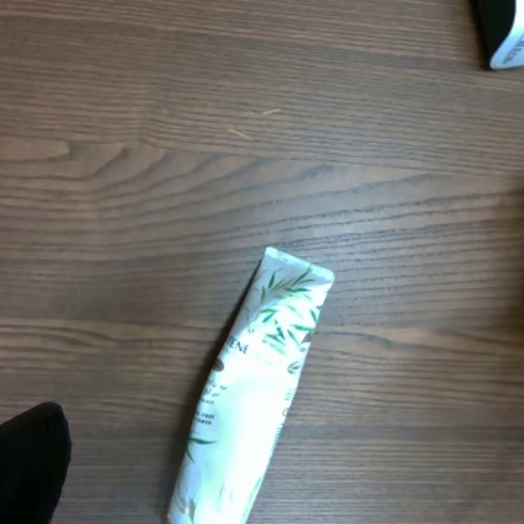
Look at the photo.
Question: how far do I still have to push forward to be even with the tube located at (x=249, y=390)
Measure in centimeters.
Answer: 15.7

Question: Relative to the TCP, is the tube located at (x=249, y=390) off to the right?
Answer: no

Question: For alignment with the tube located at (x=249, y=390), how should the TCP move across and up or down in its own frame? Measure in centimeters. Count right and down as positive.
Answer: (-3.9, 12.7)

